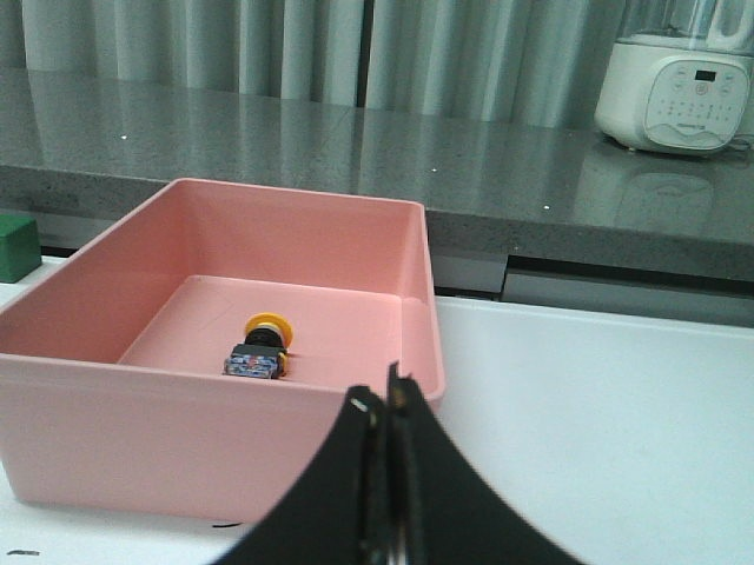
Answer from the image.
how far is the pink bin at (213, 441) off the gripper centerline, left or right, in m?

0.086 metres left.

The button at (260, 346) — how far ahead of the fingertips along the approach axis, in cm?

28.8 centimetres.

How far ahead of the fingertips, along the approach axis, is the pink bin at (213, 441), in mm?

151 millimetres.

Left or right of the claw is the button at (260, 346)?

Left.

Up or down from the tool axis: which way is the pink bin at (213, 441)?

Down.

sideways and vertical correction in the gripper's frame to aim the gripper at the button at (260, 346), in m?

0.089 metres left; 0.136 metres down.

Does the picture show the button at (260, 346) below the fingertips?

No.

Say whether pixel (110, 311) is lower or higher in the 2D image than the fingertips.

Higher.

